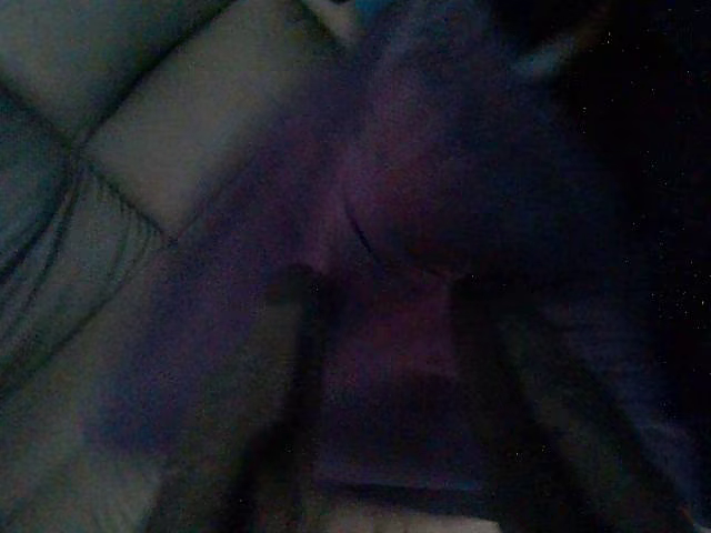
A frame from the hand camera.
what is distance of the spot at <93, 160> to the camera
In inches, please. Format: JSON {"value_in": 31}
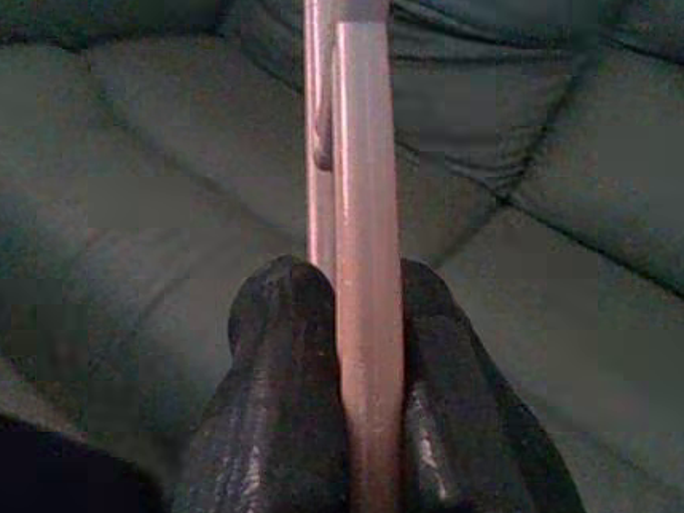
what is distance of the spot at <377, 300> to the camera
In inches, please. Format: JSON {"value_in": 3}
